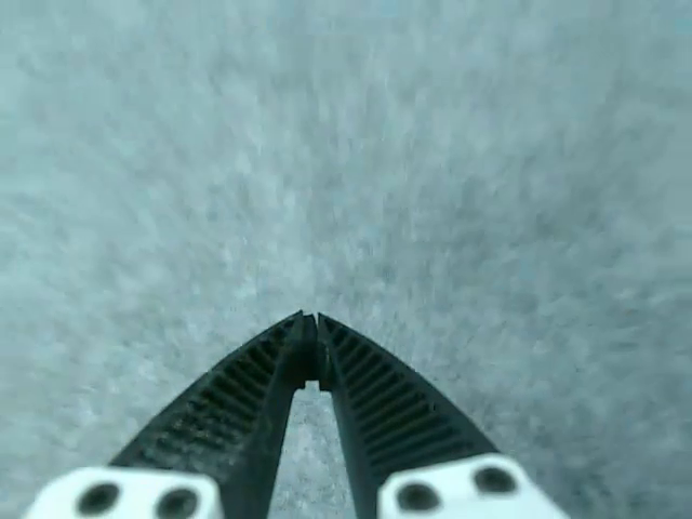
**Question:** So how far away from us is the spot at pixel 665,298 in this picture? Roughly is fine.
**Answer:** 19cm.

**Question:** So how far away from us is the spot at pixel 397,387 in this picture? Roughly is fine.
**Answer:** 10cm.

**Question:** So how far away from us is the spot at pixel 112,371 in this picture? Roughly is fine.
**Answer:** 20cm.

